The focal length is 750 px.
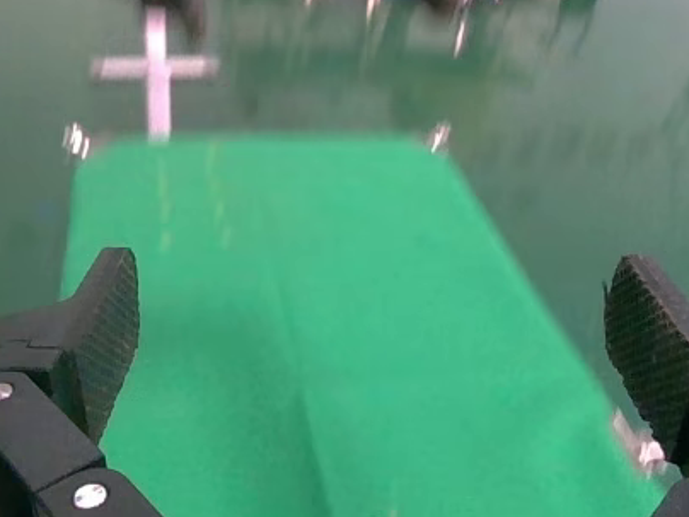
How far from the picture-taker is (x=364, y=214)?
3.743 feet

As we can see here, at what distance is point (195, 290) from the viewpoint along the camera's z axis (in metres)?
0.994

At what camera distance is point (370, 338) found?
92.8 cm

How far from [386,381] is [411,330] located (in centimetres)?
9.3

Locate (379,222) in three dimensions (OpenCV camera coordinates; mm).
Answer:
(52, -55, 1125)

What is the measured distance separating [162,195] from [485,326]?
0.551m

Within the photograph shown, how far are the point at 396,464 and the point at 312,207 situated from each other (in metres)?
0.489

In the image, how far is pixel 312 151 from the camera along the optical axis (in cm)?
129.2

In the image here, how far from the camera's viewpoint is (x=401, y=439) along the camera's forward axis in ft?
2.642

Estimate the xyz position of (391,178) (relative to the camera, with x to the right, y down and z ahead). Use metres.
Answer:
(0.077, -0.133, 1.228)

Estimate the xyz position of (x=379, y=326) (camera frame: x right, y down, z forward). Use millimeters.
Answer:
(43, 85, 944)

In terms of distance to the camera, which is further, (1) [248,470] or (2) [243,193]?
(2) [243,193]

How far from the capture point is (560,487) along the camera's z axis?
2.491 ft

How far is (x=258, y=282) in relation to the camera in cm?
100.9

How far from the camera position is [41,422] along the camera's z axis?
0.311 feet

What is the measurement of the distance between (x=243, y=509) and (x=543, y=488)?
0.300 meters

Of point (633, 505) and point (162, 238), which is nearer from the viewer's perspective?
point (633, 505)

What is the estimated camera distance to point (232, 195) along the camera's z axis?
117.7 cm

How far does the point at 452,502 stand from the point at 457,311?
0.286 m

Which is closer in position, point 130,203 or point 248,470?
point 248,470

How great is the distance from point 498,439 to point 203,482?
1.028 ft
